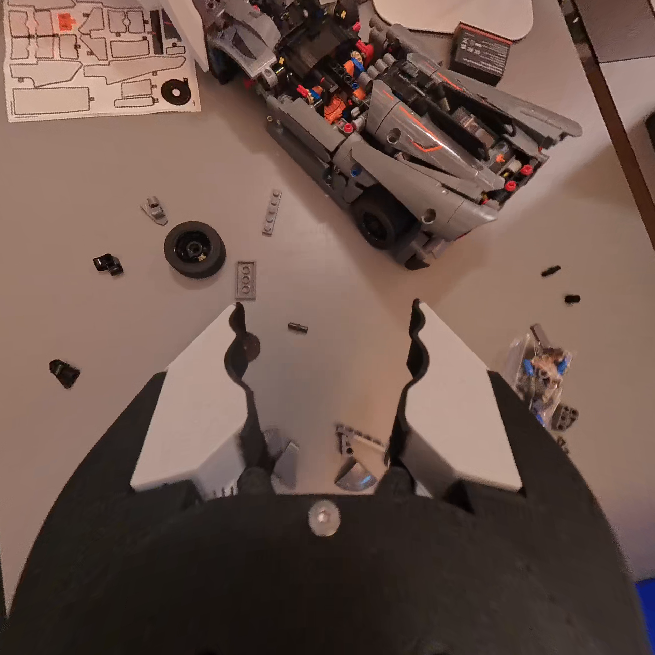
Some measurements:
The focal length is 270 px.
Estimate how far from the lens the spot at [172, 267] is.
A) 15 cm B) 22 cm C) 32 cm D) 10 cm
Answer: B) 22 cm
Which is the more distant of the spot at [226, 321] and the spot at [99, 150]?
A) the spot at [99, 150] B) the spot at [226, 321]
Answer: A) the spot at [99, 150]
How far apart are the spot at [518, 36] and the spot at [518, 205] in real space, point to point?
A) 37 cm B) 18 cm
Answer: B) 18 cm
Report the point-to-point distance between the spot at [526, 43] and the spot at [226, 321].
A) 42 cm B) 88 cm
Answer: A) 42 cm
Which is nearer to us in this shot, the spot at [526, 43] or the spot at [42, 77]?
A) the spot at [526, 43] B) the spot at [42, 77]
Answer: B) the spot at [42, 77]
